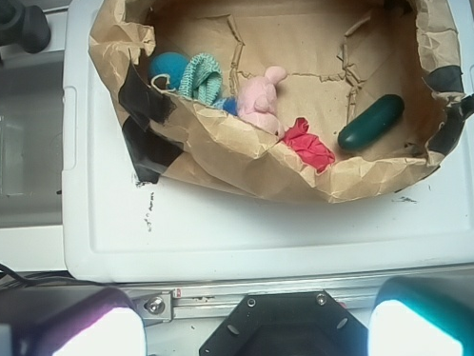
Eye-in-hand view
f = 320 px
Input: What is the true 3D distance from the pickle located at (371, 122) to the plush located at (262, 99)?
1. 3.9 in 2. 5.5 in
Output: 1. 3.9 in
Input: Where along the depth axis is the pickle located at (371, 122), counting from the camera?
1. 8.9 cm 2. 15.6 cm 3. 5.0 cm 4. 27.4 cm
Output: 4. 27.4 cm
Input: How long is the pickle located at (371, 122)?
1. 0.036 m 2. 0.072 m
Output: 2. 0.072 m
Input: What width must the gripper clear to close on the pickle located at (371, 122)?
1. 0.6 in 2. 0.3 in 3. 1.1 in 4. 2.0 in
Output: 3. 1.1 in
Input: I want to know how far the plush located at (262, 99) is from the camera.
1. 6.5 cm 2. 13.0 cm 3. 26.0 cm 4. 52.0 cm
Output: 3. 26.0 cm
